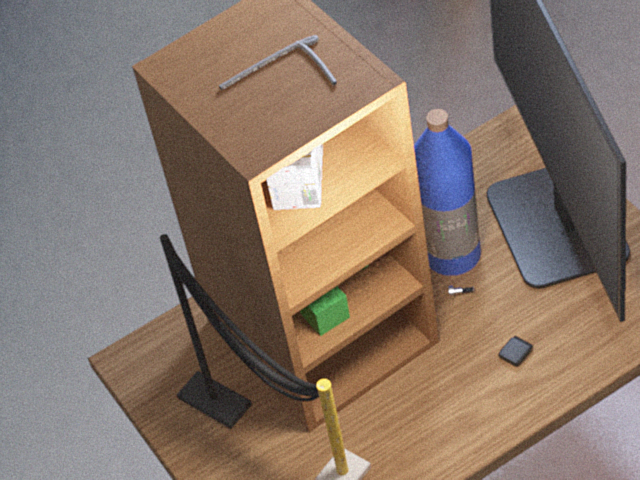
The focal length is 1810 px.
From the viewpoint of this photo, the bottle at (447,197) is 8.6 ft away.
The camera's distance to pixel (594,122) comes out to 7.7 ft.
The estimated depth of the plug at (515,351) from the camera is 8.7 ft.
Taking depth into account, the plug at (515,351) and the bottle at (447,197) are 0.8 ft apart.
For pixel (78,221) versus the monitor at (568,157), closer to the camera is the monitor at (568,157).
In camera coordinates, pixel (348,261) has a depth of 8.0 ft.
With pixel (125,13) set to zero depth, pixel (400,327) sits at -5.0 ft.
